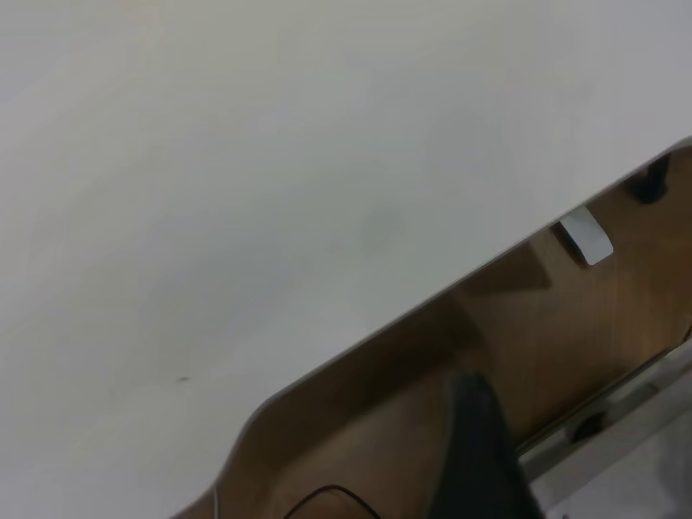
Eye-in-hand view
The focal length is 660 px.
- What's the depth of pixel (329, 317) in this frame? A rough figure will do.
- approximately 363 mm
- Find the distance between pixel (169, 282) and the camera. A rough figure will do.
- approximately 370 mm
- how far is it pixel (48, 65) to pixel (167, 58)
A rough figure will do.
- approximately 73 mm
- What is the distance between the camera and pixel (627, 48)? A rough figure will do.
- approximately 413 mm
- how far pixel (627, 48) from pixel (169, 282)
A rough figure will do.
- approximately 310 mm
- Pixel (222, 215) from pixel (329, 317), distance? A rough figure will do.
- approximately 87 mm
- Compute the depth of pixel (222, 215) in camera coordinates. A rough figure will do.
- approximately 382 mm
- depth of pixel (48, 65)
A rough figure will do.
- approximately 413 mm
